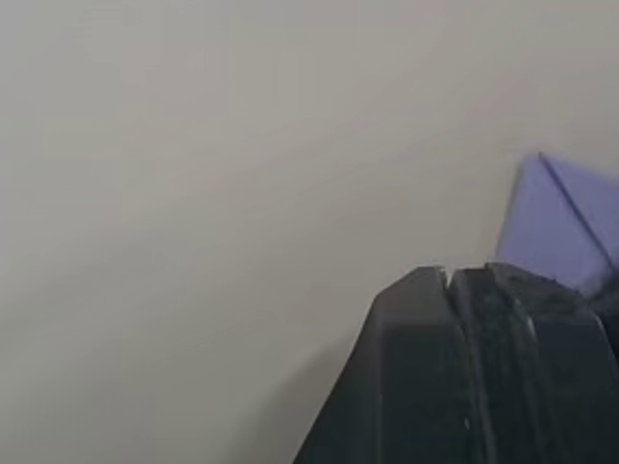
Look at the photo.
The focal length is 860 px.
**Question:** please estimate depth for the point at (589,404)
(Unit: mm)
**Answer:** Around 63 mm

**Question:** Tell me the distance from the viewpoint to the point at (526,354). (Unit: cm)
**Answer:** Around 6.8 cm

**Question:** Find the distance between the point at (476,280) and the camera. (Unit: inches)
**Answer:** Around 3.2 in

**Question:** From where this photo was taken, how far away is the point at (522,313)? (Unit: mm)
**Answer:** Around 72 mm

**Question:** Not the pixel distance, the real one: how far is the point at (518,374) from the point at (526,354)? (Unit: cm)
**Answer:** Around 0.2 cm

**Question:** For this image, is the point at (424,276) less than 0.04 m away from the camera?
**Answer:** No

